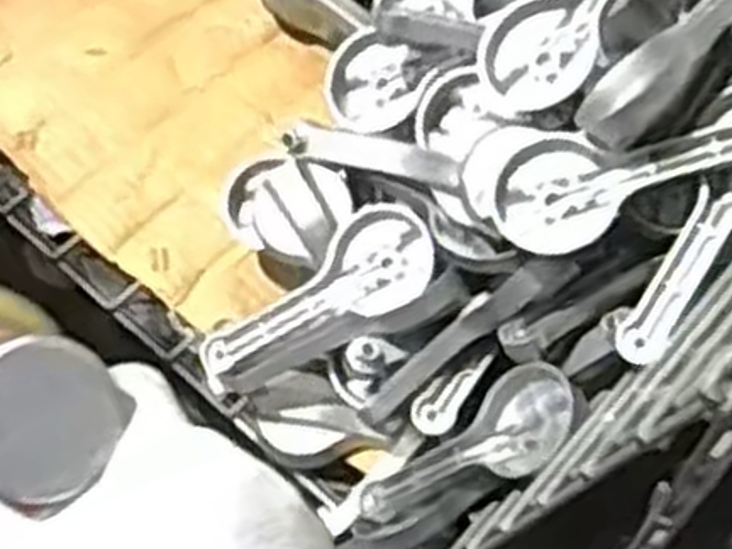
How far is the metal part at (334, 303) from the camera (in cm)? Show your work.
Edges: (217, 398), (425, 222)
Actual size ≈ 14.7 cm
Apparent size = sqrt((425 - 217)^2 + (398 - 222)^2) = 272 px
Focal length ≈ 1330 px
Distance = focal length * actual size / apparent size = 1330 * 14.7 / 272 = 71.9 cm
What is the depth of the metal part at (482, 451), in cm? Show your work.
Edges: (380, 523), (561, 373)
Actual size ≈ 12.1 cm
Apparent size = sqrt((561 - 380)^2 + (523 - 373)^2) = 235 px
Distance = focal length * actual size / apparent size = 1330 * 12.1 / 235 = 68.5 cm
